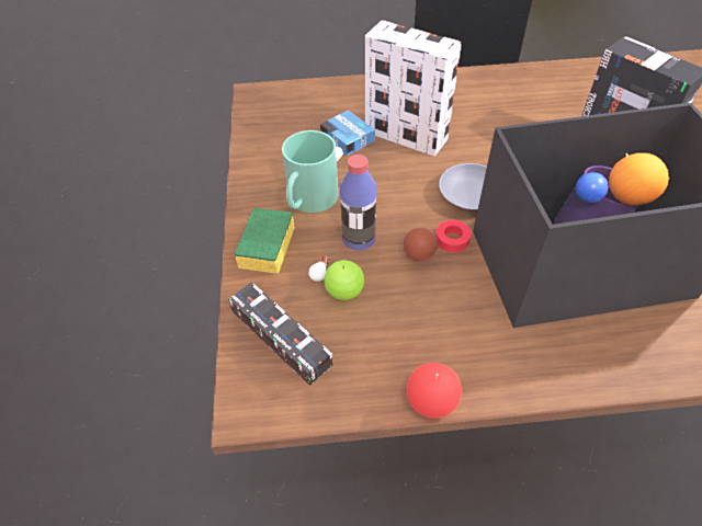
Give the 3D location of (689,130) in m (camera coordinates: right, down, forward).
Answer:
(0.501, -0.196, 0.838)

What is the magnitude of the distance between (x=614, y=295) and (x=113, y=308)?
4.600ft

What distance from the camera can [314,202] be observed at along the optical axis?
99.5 cm

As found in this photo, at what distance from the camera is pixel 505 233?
32.62 inches

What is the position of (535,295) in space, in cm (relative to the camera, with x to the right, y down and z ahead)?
(25.8, 4.5, 79.1)

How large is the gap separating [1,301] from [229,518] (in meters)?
1.002

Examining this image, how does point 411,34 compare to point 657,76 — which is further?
point 411,34

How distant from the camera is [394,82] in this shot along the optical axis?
103.2cm

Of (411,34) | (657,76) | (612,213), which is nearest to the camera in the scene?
(612,213)

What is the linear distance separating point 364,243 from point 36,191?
1.597m

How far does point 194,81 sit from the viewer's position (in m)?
2.451

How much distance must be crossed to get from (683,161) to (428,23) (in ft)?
4.281

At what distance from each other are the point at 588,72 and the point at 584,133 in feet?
1.748

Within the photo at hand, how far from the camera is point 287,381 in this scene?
31.62 inches

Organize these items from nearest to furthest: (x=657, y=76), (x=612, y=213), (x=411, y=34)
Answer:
(x=612, y=213), (x=657, y=76), (x=411, y=34)

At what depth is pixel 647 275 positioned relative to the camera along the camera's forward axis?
802mm

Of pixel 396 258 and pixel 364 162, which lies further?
pixel 396 258

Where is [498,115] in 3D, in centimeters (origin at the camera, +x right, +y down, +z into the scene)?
(30.8, -30.8, 118.3)

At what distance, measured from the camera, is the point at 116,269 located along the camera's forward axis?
179.3 centimetres

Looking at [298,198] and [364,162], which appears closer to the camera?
[364,162]

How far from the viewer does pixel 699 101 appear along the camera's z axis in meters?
1.199

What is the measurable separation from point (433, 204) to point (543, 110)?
37.5 centimetres

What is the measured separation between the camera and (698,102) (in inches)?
47.10
